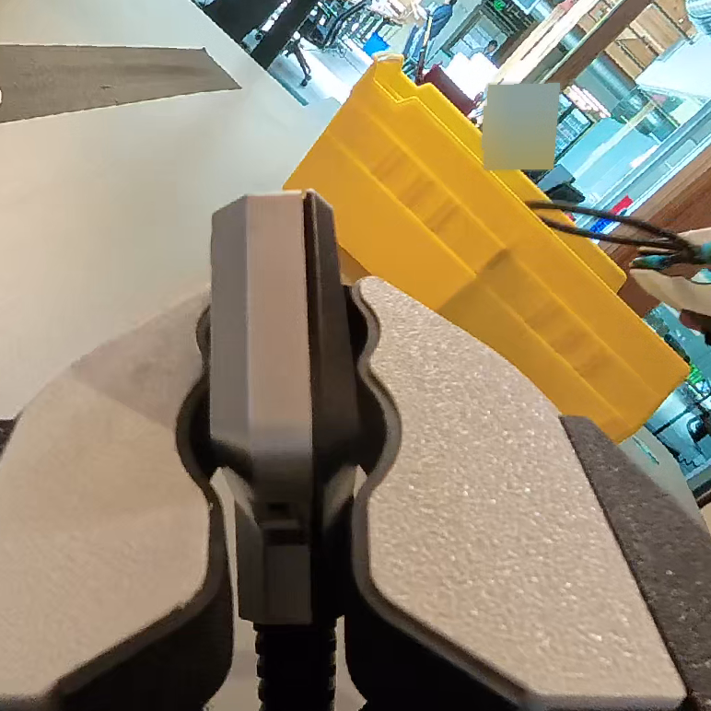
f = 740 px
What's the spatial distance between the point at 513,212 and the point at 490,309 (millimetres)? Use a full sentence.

As the crow flies, the point at 513,212 to the point at 490,309 is 66 mm.

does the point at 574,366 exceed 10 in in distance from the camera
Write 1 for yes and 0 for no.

1

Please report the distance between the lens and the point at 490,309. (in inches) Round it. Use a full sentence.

Along the camera's viewing axis, the point at 490,309 is 19 in out.

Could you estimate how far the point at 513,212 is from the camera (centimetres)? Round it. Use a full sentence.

Relative to the camera, the point at 513,212 sits at a depth of 46 cm.

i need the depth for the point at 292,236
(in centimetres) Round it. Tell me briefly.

The point at 292,236 sits 10 cm from the camera.

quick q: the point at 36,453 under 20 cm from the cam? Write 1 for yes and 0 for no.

1

